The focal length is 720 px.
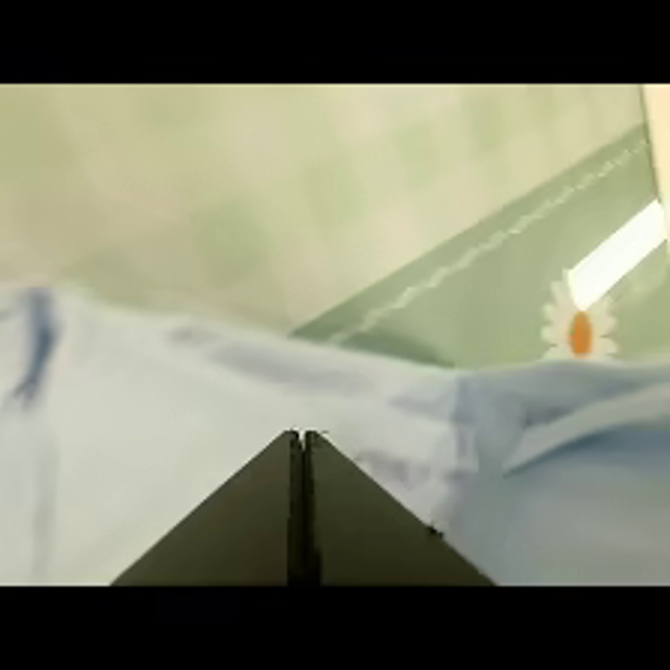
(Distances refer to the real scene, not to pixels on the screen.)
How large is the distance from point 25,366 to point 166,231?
0.292 feet

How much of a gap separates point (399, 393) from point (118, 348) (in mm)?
189

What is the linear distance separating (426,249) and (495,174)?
9.1 cm

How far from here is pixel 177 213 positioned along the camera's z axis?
342mm

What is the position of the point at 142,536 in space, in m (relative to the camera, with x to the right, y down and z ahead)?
(-0.082, 0.092, 0.346)

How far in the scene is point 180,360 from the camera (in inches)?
13.82

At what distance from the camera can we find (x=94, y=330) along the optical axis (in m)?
0.320

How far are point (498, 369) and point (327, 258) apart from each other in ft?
0.603

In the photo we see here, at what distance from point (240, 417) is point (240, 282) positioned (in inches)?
2.77

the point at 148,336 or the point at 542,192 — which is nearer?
the point at 148,336

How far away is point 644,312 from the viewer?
67.0 cm

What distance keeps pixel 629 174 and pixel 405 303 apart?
1.025 ft

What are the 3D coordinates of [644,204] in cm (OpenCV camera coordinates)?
(30.4, -13.0, 65.7)

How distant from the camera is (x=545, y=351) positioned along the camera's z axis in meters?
0.564

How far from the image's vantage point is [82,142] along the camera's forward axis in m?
0.308

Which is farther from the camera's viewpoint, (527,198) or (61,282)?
(527,198)

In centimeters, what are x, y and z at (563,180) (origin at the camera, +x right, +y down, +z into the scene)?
(19.8, -13.0, 56.4)

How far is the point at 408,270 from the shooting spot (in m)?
0.453

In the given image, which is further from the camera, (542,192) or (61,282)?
(542,192)

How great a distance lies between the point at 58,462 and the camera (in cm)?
31.6

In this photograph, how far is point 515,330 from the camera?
0.535 m
